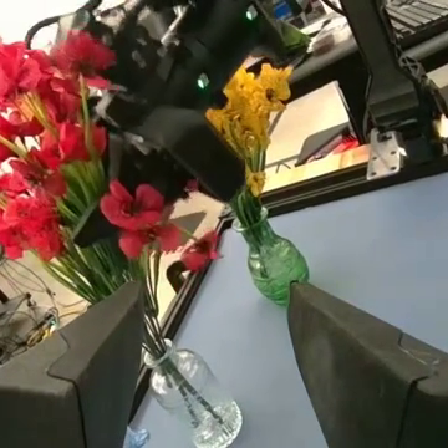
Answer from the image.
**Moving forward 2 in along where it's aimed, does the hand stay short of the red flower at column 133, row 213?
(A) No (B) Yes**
B

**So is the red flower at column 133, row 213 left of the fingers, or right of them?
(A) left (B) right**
A

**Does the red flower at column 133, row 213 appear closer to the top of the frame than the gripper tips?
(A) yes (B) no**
A

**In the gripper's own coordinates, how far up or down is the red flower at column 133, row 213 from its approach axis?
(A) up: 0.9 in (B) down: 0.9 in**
B

